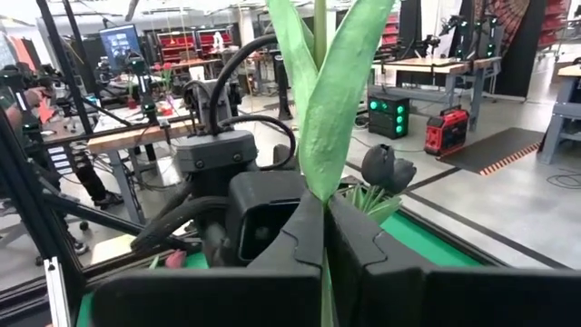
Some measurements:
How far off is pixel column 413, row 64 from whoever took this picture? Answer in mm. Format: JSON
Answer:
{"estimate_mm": 3313}
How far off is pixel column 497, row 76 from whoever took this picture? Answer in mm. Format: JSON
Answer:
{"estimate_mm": 4513}
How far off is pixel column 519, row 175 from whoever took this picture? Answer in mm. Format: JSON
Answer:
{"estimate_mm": 2500}
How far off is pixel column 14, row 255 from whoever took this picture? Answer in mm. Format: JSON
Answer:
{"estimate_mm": 2147}
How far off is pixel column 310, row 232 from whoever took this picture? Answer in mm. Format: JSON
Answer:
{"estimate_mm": 76}
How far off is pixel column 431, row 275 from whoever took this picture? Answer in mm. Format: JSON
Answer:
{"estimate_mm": 39}
